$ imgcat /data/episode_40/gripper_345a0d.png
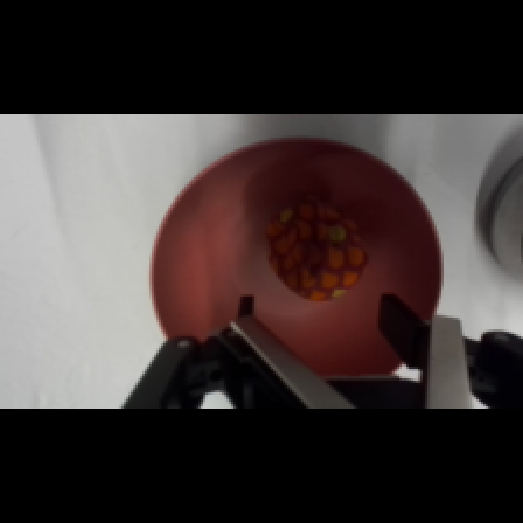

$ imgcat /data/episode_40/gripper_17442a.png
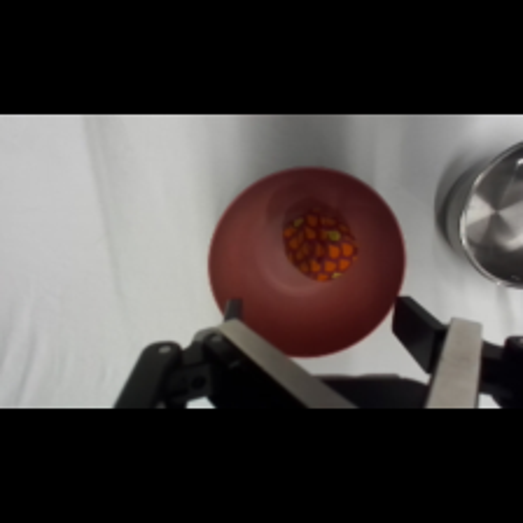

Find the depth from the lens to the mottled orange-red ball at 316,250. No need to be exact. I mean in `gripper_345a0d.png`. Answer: ~0.20 m
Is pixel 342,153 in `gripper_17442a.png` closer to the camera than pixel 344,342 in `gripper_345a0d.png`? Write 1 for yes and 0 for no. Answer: 0
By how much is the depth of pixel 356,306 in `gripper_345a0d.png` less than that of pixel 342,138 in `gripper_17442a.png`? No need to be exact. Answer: 0.06 m
